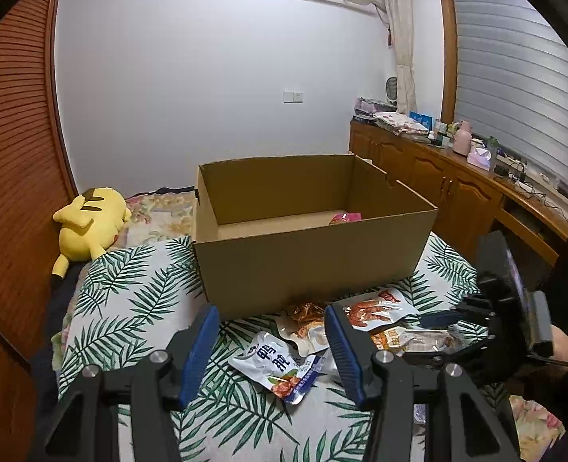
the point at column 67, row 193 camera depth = 0.7 m
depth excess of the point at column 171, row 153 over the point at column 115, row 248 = 1.0 m
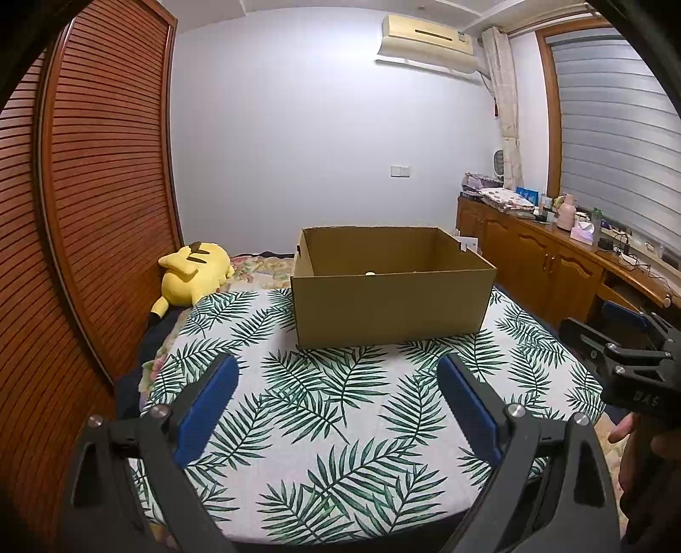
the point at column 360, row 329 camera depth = 0.4 m
